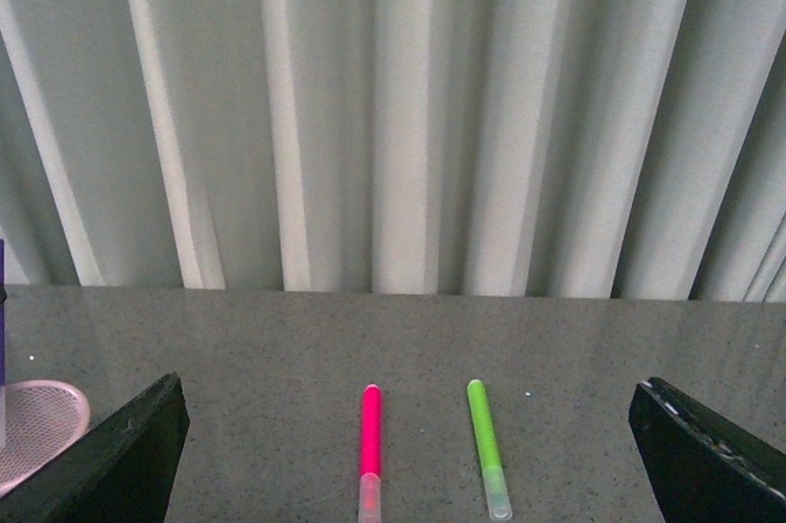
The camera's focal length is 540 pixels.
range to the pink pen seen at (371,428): 44.0 centimeters
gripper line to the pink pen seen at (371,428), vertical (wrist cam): down by 26.2 centimeters
